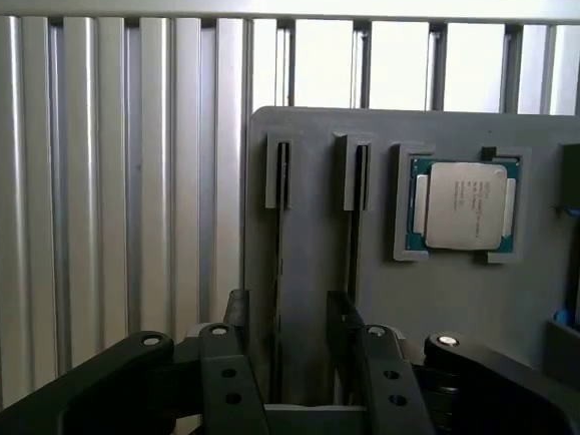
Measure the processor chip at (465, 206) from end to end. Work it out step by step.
Physical size: about 4.2 cm
Edge pixels: (463, 248), (468, 162)
Size in pixels = sqrt((468 - 463)^2 + (248 - 162)^2) = 86 px
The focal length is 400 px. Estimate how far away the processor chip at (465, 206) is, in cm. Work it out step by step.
Distance from the camera = focal length * physical size / size in pixels = 400 * 4.2 / 86 = 19.5 cm
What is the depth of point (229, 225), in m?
0.212
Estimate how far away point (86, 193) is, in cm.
21.1
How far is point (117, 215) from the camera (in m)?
0.212
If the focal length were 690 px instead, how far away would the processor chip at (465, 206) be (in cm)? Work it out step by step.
Distance from the camera = focal length * physical size / size in pixels = 690 * 4.2 / 86 = 33.7 cm
